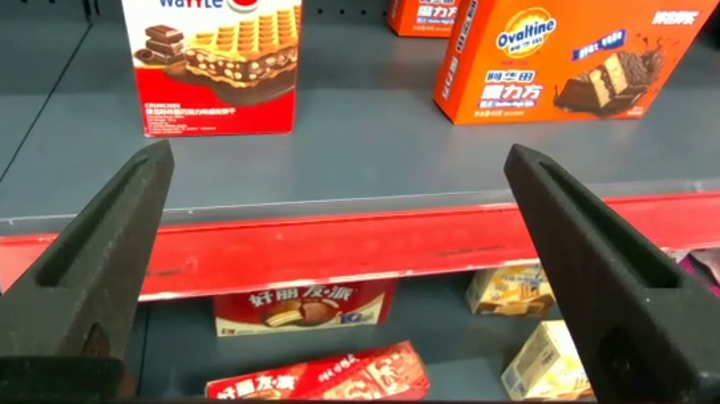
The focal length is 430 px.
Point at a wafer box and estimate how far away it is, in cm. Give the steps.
Location: (214, 29)
Endpoints: (128, 33), (300, 33)
Size in pixels = 300 - 128 = 172 px
Actual size ~ 10.6 cm
Depth = focal length * actual size / size in pixels = 430 * 10.6 / 172 = 26.5 cm
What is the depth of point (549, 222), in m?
0.104
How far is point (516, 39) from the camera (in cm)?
30.7
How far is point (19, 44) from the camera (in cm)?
39.5
